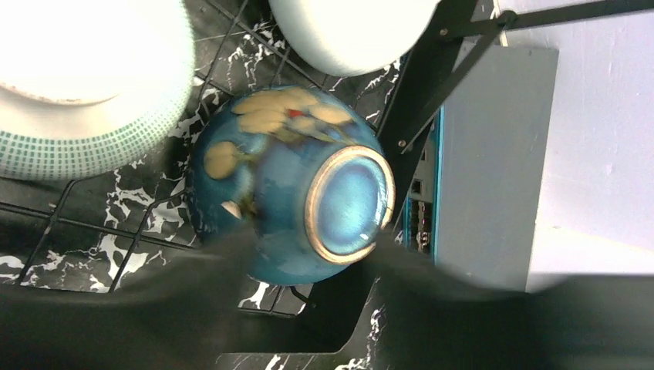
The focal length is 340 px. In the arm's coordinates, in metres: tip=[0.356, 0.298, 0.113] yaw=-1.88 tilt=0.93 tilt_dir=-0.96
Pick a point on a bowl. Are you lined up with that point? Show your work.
Bowl: at (289, 169)
Spot straight below the gripper: (310, 227)
Error right in the image: about -0.009 m
Error up in the image: about 0.027 m
Image right, in the arm's axes = (cos(yaw), sin(yaw)) = (cos(-1.88), sin(-1.88)) = (-0.304, -0.953)
Image up, in the arm's axes = (-sin(yaw), cos(yaw)) = (0.953, -0.304)
Move = error right * image right + error up * image up = -0.009 * (-0.304, -0.953) + 0.027 * (0.953, -0.304) = (0.028, 0.000) m
Goal = tip + move = (0.356, 0.298) + (0.028, 0.000) = (0.384, 0.298) m
Length of the move = sqrt(0.028^2 + 0.000^2) = 0.028 m
Lined up (within 0.02 m)? 0.028 >= 0.02, so no
